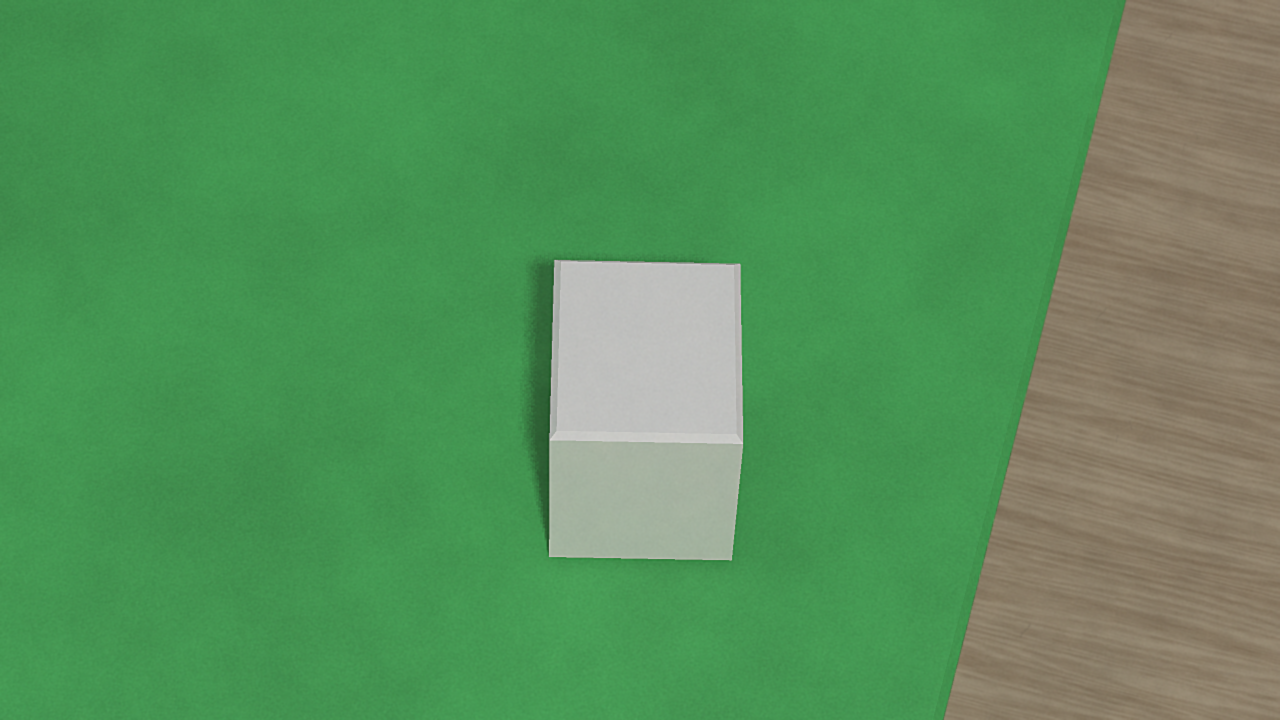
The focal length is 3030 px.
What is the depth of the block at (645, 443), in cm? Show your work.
True size ~ 6.5 cm
Endpoints: (643, 558), (649, 262)
Apparent size = sqrt((649 - 643)**2 + (558 - 262)**2) = 296 px
Depth = focal length * true size / apparent size = 3030 * 6.5 / 296 = 66.5 cm
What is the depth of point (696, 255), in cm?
71.4
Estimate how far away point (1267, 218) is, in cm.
161.7
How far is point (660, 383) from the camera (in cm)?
63.2
